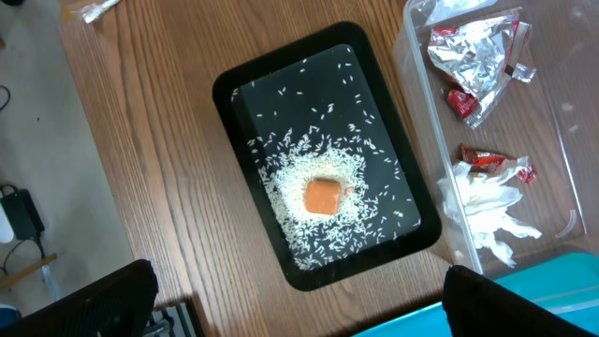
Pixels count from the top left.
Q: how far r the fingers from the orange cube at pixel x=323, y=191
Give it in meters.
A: 0.262m.
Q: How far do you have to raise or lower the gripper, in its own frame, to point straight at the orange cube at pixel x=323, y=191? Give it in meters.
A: Down: 0.107m.
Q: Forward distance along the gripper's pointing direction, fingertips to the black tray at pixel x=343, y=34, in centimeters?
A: 33.1cm.
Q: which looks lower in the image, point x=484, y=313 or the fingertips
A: Point x=484, y=313.
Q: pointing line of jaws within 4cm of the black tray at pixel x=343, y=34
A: No.
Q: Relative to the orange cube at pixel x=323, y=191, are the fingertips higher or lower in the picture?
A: Lower.
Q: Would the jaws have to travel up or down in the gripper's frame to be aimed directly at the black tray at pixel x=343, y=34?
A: Up.
